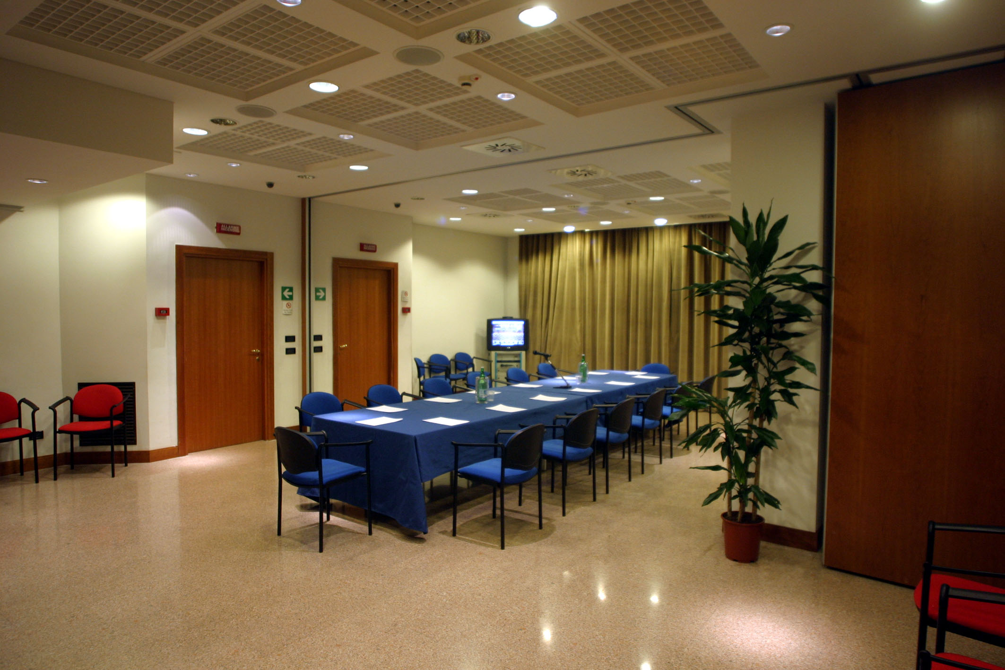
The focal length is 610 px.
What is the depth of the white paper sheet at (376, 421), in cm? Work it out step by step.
Endpoints: (356, 422), (401, 419)
Actual size ≈ 34.6 cm
Size in the image = sqrt((401 - 356)^2 + (422 - 419)^2) = 45 px
Depth = focal length * actual size / size in the image = 610 * 34.6 / 45 = 469.0 cm
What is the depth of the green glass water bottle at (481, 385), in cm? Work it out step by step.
Endpoints: (480, 367), (480, 403)
Actual size ≈ 32.9 cm
Size in the image = 403 - 367 = 36 px
Depth = focal length * actual size / size in the image = 610 * 32.9 / 36 = 557.5 cm
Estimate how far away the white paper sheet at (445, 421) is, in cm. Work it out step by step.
Endpoints: (423, 420), (468, 422)
Actual size ≈ 34.4 cm
Size in the image = sqrt((468 - 423)^2 + (422 - 420)^2) = 45 px
Depth = focal length * actual size / size in the image = 610 * 34.4 / 45 = 466.3 cm
